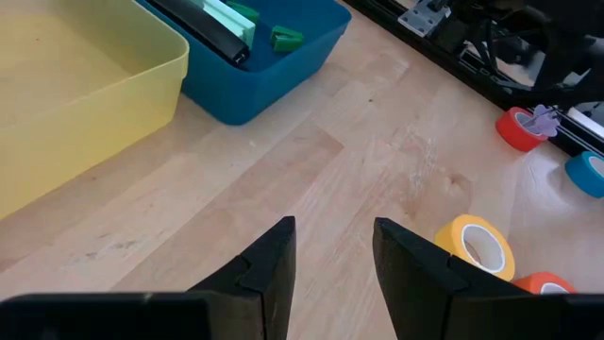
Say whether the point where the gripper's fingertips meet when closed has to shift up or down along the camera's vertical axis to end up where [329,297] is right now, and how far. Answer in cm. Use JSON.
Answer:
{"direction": "down", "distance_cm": 6.8}

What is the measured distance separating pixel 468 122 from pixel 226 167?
334mm

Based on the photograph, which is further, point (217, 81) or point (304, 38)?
point (304, 38)

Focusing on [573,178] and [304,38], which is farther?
[573,178]

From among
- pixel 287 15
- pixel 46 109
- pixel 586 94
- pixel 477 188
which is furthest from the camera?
pixel 586 94

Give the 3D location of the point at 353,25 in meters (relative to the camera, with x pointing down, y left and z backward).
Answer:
(-0.226, -0.075, -0.463)

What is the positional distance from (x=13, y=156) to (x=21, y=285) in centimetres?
7.0

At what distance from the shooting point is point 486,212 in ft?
1.046

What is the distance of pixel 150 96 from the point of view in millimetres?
207

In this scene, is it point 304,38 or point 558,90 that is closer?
point 304,38

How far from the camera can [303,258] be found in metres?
0.223

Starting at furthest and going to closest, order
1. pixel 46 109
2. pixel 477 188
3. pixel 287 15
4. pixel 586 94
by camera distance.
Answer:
pixel 586 94
pixel 287 15
pixel 477 188
pixel 46 109

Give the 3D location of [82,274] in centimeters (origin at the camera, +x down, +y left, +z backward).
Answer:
(5.8, 12.7, -17.3)

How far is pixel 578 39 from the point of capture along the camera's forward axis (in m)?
0.336

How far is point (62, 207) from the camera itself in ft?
0.622

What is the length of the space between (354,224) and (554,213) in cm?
27.2

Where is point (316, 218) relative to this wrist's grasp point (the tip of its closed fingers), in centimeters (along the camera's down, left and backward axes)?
(1.7, 0.0, -13.7)

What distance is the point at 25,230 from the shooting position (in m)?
0.176

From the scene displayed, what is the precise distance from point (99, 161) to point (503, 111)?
51.9 cm

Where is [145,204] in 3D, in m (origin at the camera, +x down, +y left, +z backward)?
(0.021, 0.109, -0.208)

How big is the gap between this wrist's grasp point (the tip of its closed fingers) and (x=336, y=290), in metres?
0.127

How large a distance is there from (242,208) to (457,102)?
13.95 inches

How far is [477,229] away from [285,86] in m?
0.217

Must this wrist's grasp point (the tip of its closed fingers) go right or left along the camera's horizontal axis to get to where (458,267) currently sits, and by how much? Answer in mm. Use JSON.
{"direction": "right", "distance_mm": 24}

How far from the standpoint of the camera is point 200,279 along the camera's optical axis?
0.193 meters

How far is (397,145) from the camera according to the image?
33.3 cm

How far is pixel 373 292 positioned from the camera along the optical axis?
22.6 centimetres
